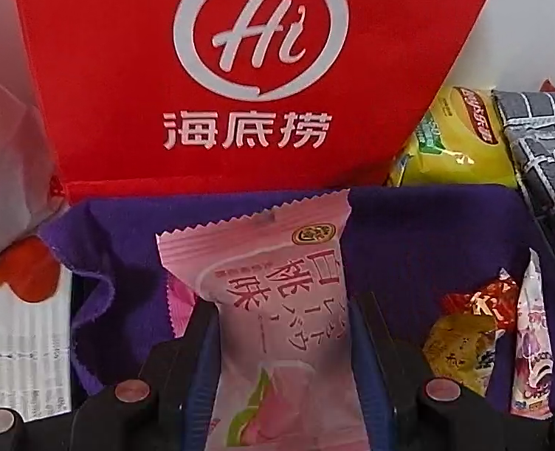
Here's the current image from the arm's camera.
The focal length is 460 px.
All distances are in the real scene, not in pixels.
<question>Measure the straight-line distance from pixel (157, 120) to pixel (312, 353).</question>
<answer>6.6in</answer>
<question>Of the two, the pink peach-print snack packet located at (274, 339) and the purple felt bin located at (410, 238), which is closest to the camera?</question>
<answer>the pink peach-print snack packet</answer>
<question>Depth estimate for pixel (452, 241), please.</question>
<answer>13.1in</answer>
<question>So is pixel (157, 120) further from the camera than 19in, would you say? Answer yes or no.</question>
<answer>no</answer>
<question>From where this photo was taken, how far away is pixel (145, 412)?</question>
<answer>2.9in</answer>
